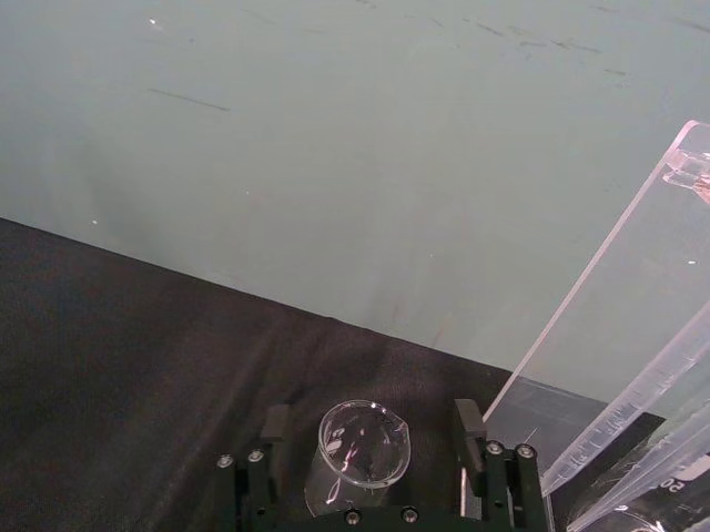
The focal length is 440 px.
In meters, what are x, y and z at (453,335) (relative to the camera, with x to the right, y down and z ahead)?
(0.183, 0.124, 0.798)

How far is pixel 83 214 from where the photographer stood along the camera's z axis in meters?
0.788

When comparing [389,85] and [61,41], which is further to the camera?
[61,41]

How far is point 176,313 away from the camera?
0.895 feet

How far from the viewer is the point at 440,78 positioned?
531 millimetres

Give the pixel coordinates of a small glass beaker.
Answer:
(356, 450)

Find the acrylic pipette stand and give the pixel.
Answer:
[606, 295]

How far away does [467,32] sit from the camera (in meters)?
0.495

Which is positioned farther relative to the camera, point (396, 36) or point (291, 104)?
point (291, 104)

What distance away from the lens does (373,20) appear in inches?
20.05

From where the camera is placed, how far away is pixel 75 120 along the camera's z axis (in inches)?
26.30

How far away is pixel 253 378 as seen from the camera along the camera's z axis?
0.250m

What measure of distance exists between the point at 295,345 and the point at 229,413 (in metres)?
0.061

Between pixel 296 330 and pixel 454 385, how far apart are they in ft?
0.346

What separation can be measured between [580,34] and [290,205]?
0.439 meters

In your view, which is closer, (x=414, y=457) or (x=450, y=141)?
(x=414, y=457)

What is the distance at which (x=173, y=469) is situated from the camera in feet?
0.659

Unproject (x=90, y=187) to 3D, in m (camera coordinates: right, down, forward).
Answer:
(-0.451, -0.137, 0.744)

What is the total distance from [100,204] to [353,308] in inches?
19.09
